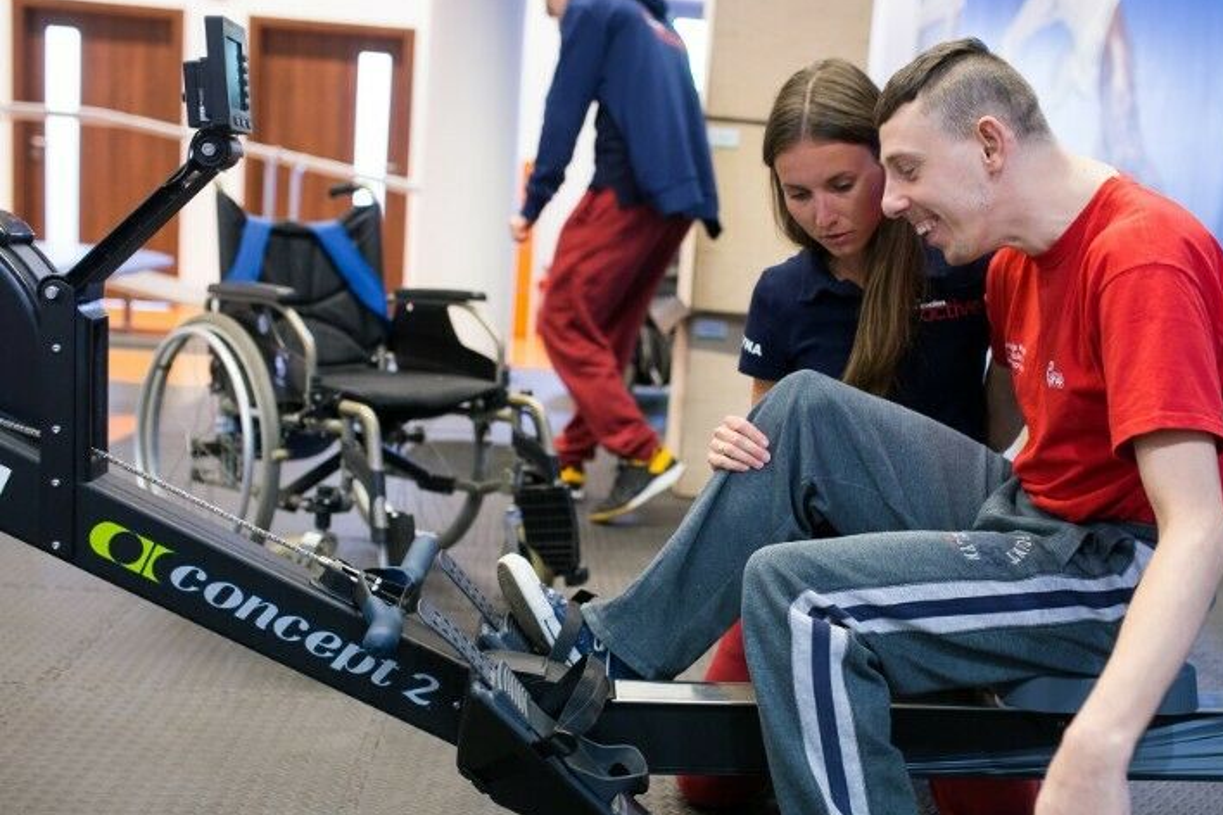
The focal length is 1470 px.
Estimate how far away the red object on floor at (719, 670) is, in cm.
203.9
